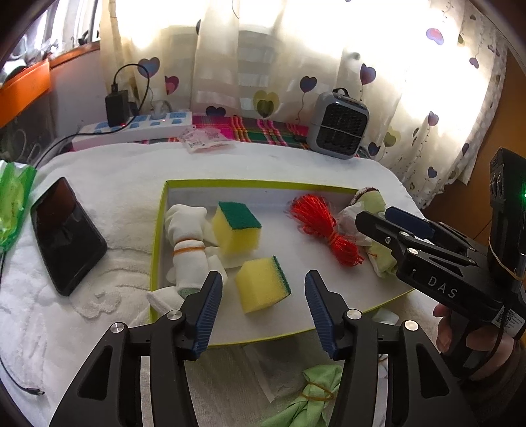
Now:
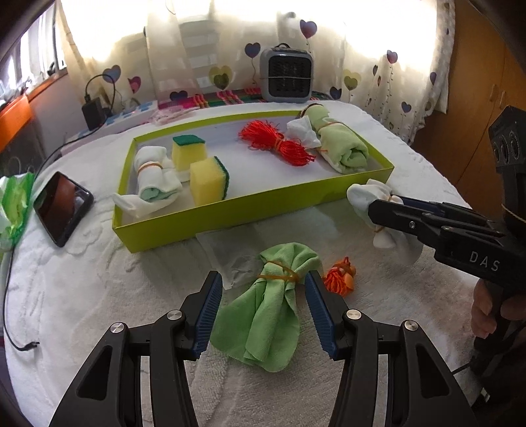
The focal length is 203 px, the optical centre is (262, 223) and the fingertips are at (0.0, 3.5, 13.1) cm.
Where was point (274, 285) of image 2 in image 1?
[314, 405]
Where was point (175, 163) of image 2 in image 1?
[220, 243]
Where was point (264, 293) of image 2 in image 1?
[303, 409]
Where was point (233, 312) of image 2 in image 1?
[274, 423]
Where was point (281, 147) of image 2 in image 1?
[336, 244]
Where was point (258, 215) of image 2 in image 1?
[306, 328]
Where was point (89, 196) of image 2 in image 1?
[103, 243]
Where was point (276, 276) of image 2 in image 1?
[319, 398]
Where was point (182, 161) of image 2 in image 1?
[231, 248]
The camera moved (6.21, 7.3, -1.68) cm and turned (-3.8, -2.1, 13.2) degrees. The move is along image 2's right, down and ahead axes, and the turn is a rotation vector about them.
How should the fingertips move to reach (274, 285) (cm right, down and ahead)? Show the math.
Match in image 1: (314, 405)
Lens distortion: too large to triangulate
Depth ≈ 11.9 cm
Right of the camera ≈ 0.7 cm
Down from the camera ≈ 3.8 cm
Offset = (right, down, depth) - fingertips = (0.7, 3.8, 11.9) - (0.0, 3.5, 13.1) = (0.7, 0.3, -1.2) cm
Between the fingers? yes
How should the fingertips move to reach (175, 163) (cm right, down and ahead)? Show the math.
Match in image 1: (220, 243)
Lens distortion: too large to triangulate
Depth ≈ 18.2 cm
Right of the camera ≈ -8.6 cm
Down from the camera ≈ -5.9 cm
Offset = (right, down, depth) - fingertips = (-8.6, -5.9, 18.2) - (0.0, 3.5, 13.1) = (-8.6, -9.4, 5.1) cm
Between the fingers? no
